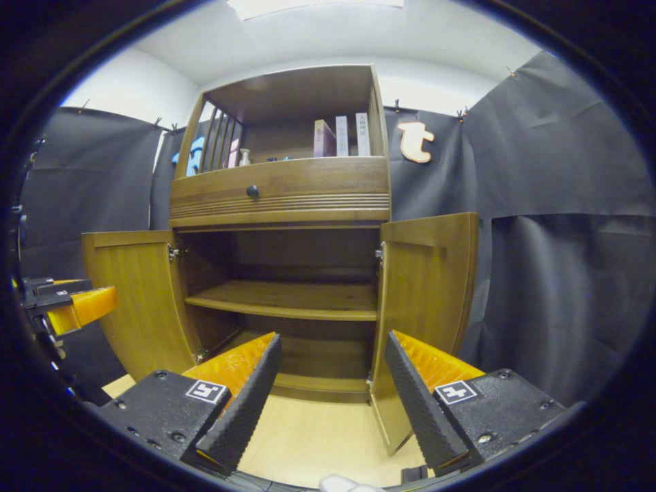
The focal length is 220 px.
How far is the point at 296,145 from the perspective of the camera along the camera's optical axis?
825mm

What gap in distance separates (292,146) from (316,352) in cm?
93.7

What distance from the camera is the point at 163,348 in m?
0.417

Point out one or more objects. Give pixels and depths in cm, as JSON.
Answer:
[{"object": "cabinet", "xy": [284, 188], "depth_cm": 44.6}]

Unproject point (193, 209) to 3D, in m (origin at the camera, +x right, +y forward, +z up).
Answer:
(-0.344, 0.476, 0.108)

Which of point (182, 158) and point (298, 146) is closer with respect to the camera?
point (182, 158)

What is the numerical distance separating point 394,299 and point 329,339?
58.6cm

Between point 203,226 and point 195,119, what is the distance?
45.0 cm

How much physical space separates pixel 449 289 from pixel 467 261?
0.042 meters

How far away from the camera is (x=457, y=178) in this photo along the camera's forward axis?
0.939 metres

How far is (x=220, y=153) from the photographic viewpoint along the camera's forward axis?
0.707 meters

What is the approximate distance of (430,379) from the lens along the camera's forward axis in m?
0.080

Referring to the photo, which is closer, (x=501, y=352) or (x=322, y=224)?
(x=322, y=224)

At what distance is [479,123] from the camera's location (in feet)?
2.426

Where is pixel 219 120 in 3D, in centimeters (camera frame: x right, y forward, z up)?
(-43.3, 64.7, 56.4)

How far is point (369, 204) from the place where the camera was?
42.2 cm

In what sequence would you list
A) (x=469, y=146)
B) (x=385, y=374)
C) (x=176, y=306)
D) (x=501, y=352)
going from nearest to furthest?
(x=385, y=374) < (x=176, y=306) < (x=501, y=352) < (x=469, y=146)

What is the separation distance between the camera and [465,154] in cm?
91.5
